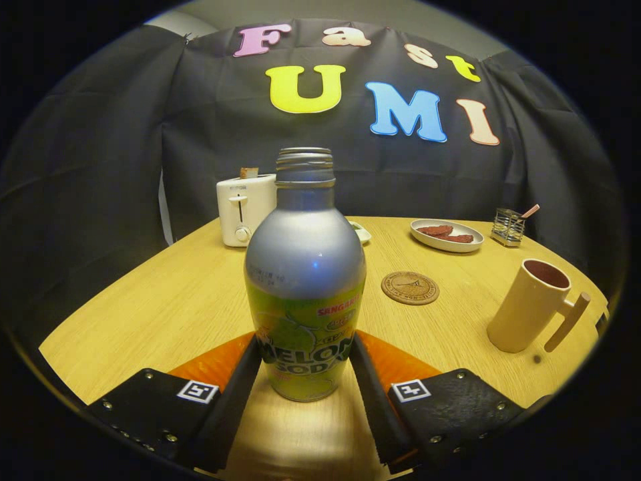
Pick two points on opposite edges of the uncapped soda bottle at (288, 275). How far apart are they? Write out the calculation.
Real size ≈ 5.4 cm
Endpoints: (245, 278), (365, 271)
Size in the image = sqrt((365 - 245)^2 + (278 - 271)^2) = 120 px
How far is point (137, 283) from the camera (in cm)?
31.5
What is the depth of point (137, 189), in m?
0.590
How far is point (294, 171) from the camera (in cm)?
8.4
